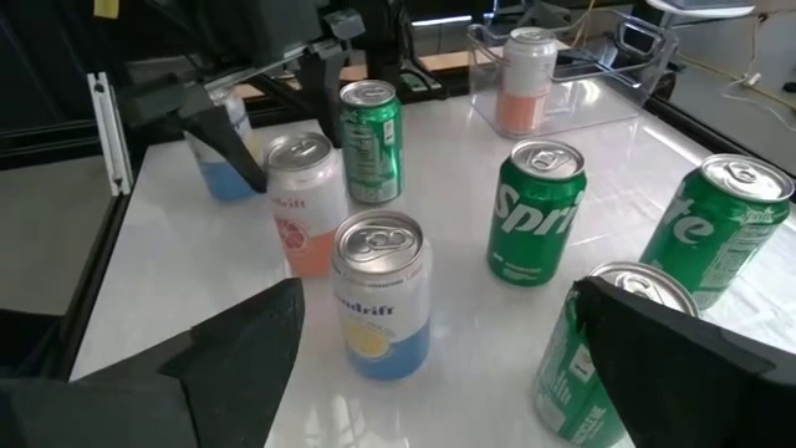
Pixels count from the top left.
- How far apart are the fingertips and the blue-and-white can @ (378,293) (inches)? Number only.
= 4.9
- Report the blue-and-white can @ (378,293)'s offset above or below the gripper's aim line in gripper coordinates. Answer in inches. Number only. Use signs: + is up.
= -2.4
